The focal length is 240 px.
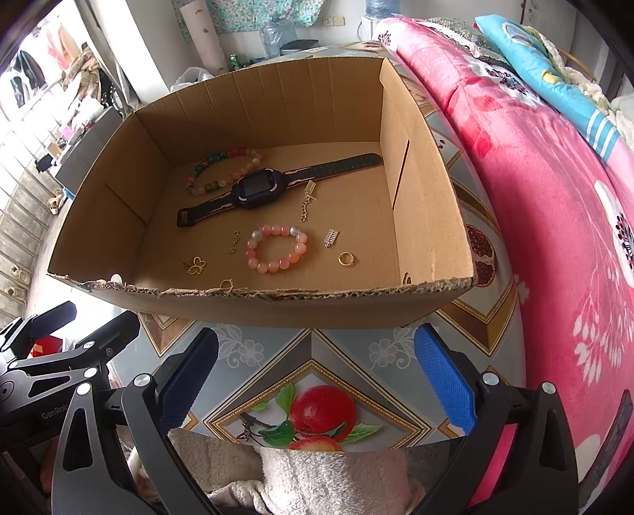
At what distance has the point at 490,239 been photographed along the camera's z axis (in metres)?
0.197

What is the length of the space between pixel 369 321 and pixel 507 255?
0.181 metres

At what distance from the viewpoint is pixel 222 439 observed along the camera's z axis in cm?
15.9

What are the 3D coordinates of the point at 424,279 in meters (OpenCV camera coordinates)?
(0.063, 0.010, 0.129)

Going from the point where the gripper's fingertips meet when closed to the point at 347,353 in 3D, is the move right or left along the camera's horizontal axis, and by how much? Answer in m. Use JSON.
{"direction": "right", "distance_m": 0.024}

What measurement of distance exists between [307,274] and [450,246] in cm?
13.3

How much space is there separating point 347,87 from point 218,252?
213 mm

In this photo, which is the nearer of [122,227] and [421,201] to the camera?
[421,201]

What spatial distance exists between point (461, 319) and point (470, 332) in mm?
15

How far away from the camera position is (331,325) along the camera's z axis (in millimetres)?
170

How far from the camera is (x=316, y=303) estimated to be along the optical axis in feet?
0.315

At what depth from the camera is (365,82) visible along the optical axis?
0.191m

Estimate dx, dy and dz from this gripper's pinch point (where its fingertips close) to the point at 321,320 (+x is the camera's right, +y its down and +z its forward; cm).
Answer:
(0.3, -0.2, 1.3)

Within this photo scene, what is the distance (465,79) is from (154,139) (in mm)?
510

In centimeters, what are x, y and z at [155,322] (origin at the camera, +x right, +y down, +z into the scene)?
(-16.5, 6.3, 20.9)

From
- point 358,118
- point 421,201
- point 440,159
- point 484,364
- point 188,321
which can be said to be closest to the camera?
point 440,159

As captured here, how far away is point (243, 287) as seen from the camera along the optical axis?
211 mm

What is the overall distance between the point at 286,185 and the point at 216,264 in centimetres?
10.6

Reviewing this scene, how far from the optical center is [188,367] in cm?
7.8

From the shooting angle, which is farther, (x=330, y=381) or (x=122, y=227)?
(x=122, y=227)

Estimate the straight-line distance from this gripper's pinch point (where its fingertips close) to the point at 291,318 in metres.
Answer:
0.017

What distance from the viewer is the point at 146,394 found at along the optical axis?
0.056 m

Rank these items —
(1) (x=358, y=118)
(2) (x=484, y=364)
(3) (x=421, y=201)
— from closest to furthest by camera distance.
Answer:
(3) (x=421, y=201) < (2) (x=484, y=364) < (1) (x=358, y=118)

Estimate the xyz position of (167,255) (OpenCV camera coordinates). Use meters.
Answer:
(-0.163, -0.007, 0.236)

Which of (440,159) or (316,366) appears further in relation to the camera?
(316,366)

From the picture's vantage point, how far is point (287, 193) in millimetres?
246

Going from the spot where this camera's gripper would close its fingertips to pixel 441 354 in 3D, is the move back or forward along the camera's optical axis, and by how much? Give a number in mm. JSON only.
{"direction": "back", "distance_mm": 48}
